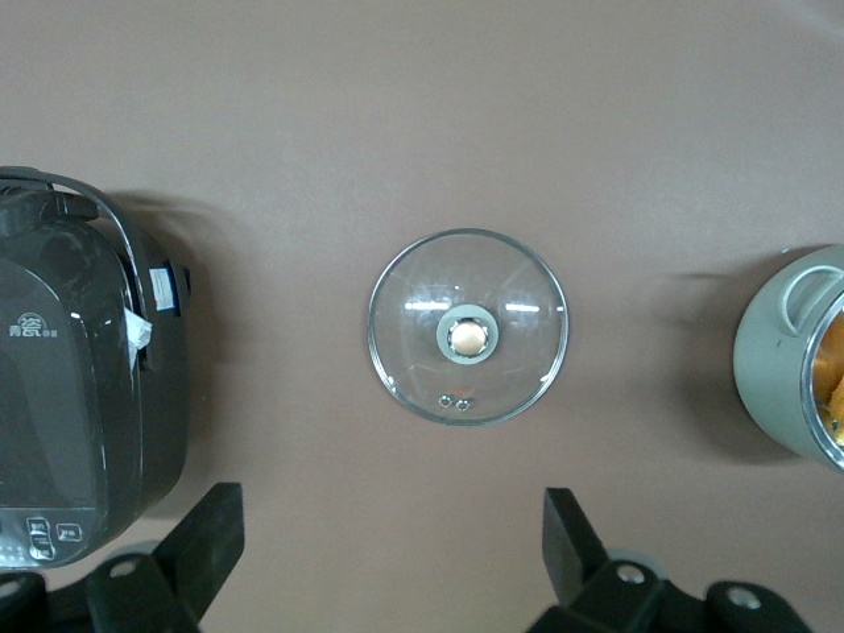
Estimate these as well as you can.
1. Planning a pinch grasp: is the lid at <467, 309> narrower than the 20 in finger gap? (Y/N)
Y.
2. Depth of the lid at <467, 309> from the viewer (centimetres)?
59.0 cm.
